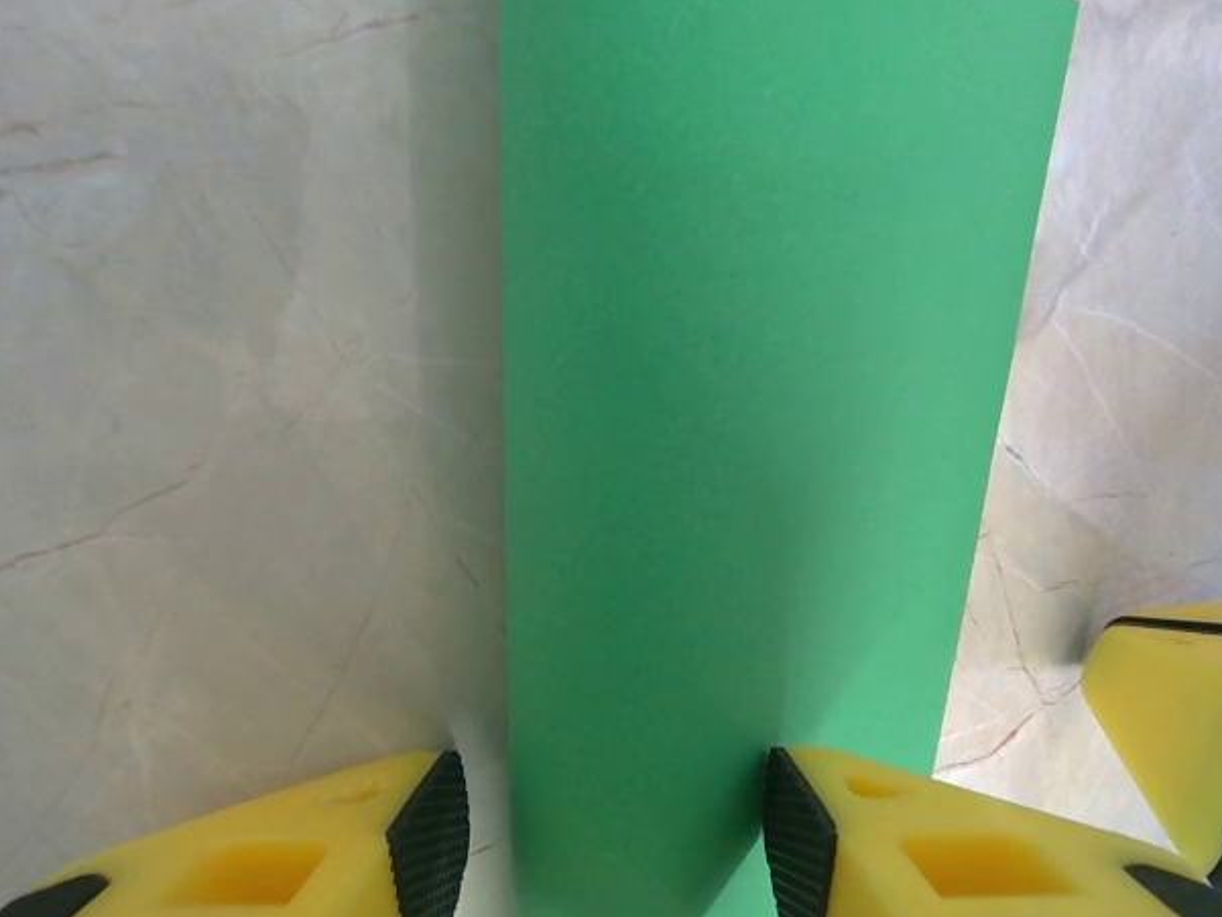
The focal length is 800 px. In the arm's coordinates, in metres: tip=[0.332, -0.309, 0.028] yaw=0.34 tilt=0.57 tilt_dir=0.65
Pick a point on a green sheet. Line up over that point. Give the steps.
Green sheet: pixel (771, 196)
Where the gripper would land: (592, 767)
Offset right in the picture ≈ 0.022 m
Offset up in the picture ≈ 0.065 m
Picture right, in the arm's axes = (cos(yaw), sin(yaw)) = (cos(0.34), sin(0.34)) = (0.943, 0.333)
Picture up, in the arm's axes = (-sin(yaw), cos(yaw)) = (-0.333, 0.943)
Move = offset right × picture right + offset up × picture up = 0.022 × (0.943, 0.333) + 0.065 × (-0.333, 0.943) = (-0.001, 0.069) m
Target = tip + move = (0.332, -0.309) + (-0.001, 0.069) = (0.331, -0.240) m
Length of the move = √((-0.001)² + 0.069²) = 0.069 m
Already lined up (within 0.02 m)? 0.069 ≥ 0.02, so no
